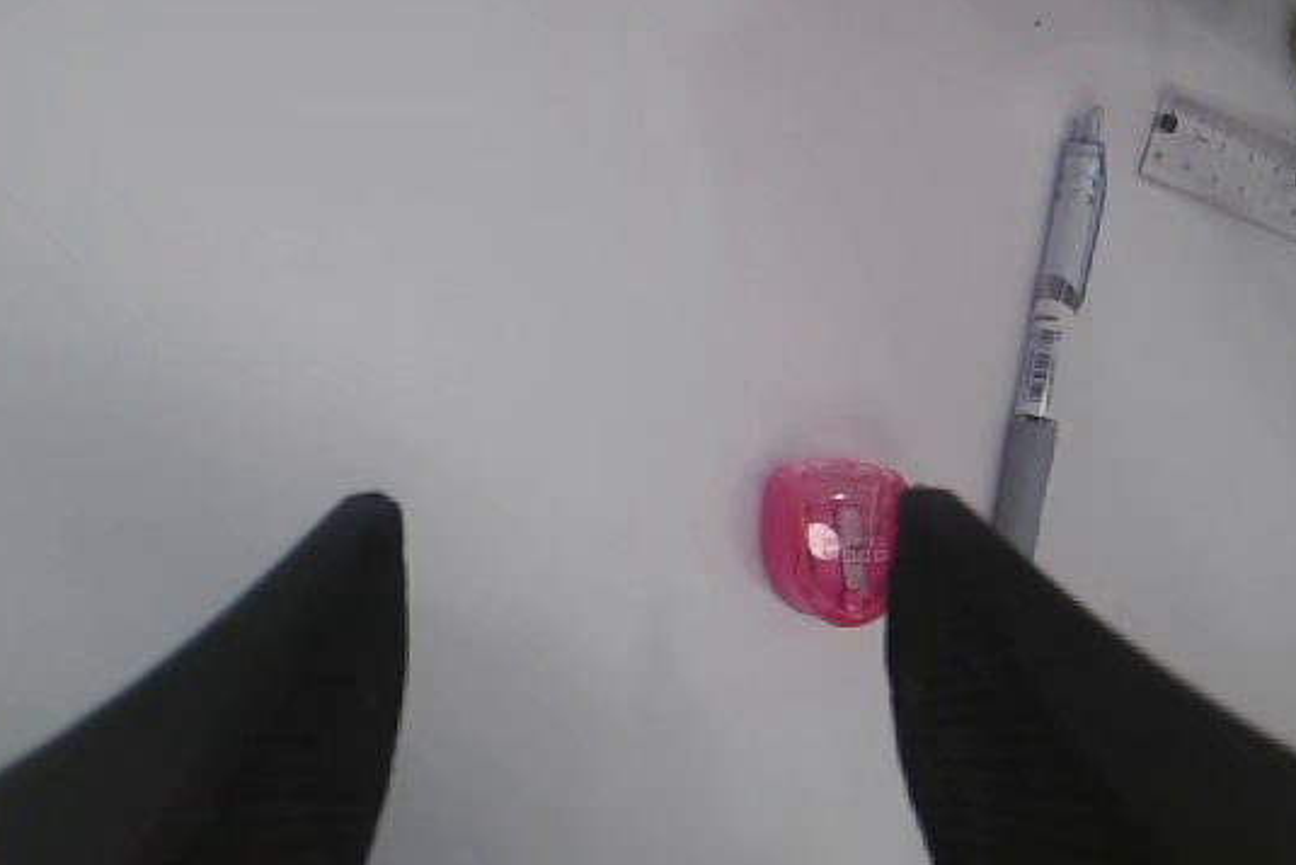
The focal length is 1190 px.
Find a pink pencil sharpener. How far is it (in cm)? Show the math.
Position in the image: (829, 510)
Endpoints: (813, 613), (840, 461)
Apparent size = √((840 − 813)² + (613 − 461)²) = 154 px
True size ≈ 3.9 cm
Depth = focal length × true size / apparent size = 1190 × 3.9 / 154 = 30.1 cm
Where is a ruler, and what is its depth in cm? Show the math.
Position in the image: (1205, 156)
Endpoints: (1260, 227), (1294, 144)
Apparent size = √((1294 − 1260)² + (227 − 144)²) = 90 px
True size ≈ 2.9 cm
Depth = focal length × true size / apparent size = 1190 × 2.9 / 90 = 38.3 cm
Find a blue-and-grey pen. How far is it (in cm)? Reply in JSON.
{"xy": [1076, 207], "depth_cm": 34.5}
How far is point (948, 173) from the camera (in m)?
0.343
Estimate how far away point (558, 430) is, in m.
0.298
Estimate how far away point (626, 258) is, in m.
0.308
